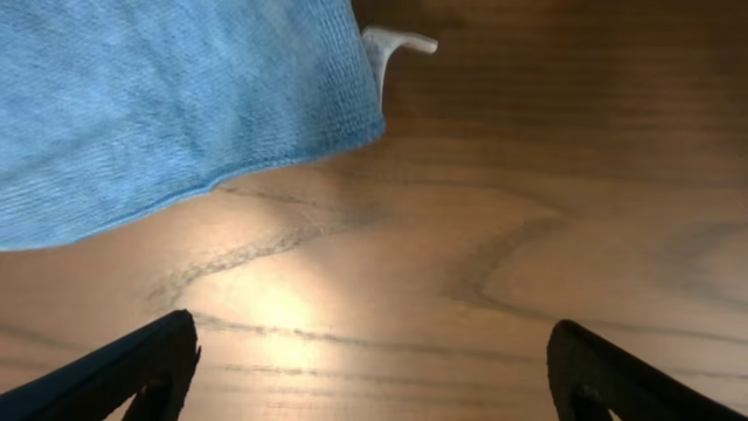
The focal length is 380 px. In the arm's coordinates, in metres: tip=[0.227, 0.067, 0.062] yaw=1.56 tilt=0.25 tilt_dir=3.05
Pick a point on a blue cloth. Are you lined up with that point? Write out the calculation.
Blue cloth: at (170, 95)
Where the gripper would land: (367, 257)
Offset right in the picture: about -0.081 m
Offset up in the picture: about 0.069 m
Picture right, in the arm's axes = (cos(yaw), sin(yaw)) = (cos(1.56), sin(1.56)) = (0.011, 1.000)
Picture up, in the arm's axes = (-sin(yaw), cos(yaw)) = (-1.000, 0.011)
Move = offset right * picture right + offset up * picture up = -0.081 * (0.011, 1.000) + 0.069 * (-1.000, 0.011) = (-0.070, -0.080) m
Target = tip + move = (0.227, 0.067) + (-0.070, -0.080) = (0.157, -0.013) m
Distance to move = sqrt((-0.070)^2 + (-0.080)^2) = 0.106 m
Lined up (within 0.02 m)? 0.106 >= 0.02, so no
